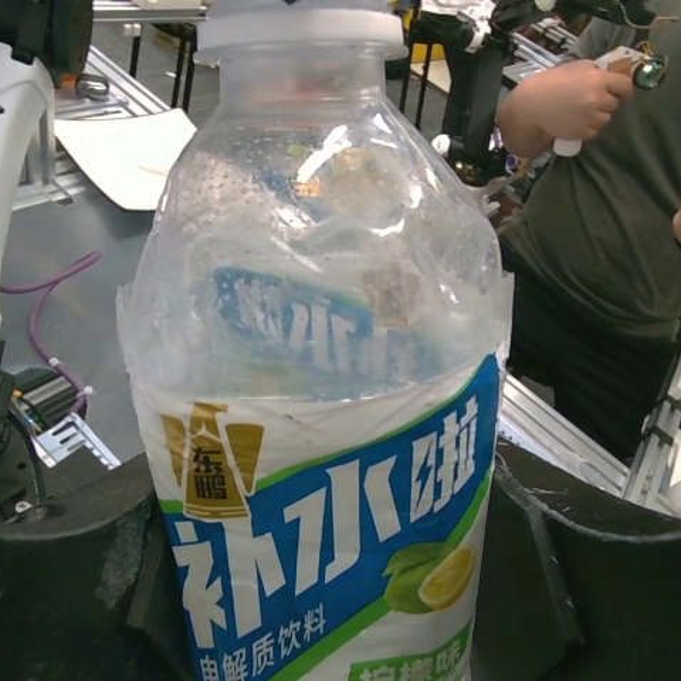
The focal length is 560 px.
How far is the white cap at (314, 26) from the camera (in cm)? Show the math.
Physical span ≈ 3.1 cm
Edge pixels: (199, 31), (401, 24)
Apparent span = √((401 - 199)² + (31 - 24)²) = 202 px
Distance = focal length × physical span / apparent span = 560 × 3.1 / 202 = 8.6 cm
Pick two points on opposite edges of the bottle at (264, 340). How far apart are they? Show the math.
Physical span ≈ 6.1 cm
Edge pixels: (121, 340), (505, 340)
Apparent span = 505 - 121 = 384 px
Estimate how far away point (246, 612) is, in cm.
8.4
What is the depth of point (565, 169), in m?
0.938
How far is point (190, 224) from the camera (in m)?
0.086
